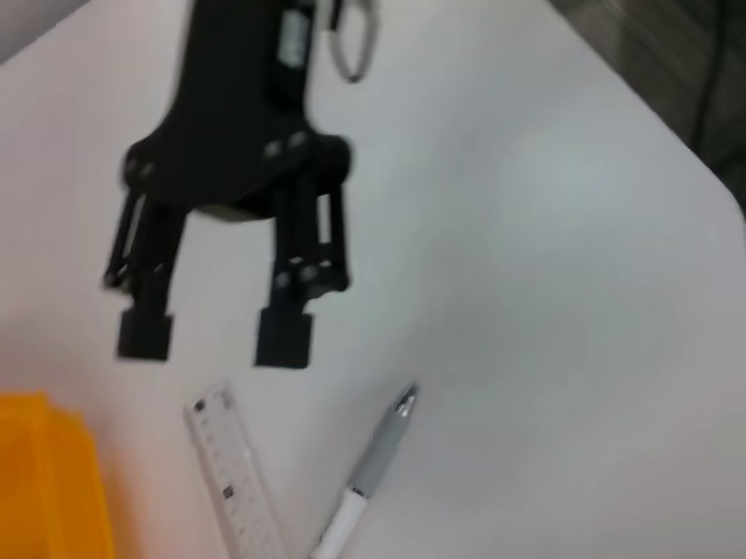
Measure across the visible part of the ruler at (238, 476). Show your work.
True size: about 2.7 cm
Endpoints: (208, 486), (258, 470)
Size in the image = sqrt((258 - 208)^2 + (486 - 470)^2) = 52 px
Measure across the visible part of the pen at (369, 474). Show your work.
True size: about 1.3 cm
Endpoints: (355, 467), (380, 480)
Size in the image = sqrt((380 - 355)^2 + (480 - 467)^2) = 28 px
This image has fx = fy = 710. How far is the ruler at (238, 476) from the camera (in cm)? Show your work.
Depth = focal length * true size / size in the image = 710 * 2.7 / 52 = 36.9 cm
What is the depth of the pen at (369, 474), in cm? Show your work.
Depth = focal length * true size / size in the image = 710 * 1.3 / 28 = 33.0 cm
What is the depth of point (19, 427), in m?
0.336
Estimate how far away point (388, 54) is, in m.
0.415
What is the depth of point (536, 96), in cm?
37.4
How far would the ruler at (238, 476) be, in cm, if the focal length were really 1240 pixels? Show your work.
Depth = focal length * true size / size in the image = 1240 * 2.7 / 52 = 64.4 cm
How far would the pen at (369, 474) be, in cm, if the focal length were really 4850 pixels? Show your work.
Depth = focal length * true size / size in the image = 4850 * 1.3 / 28 = 225.2 cm
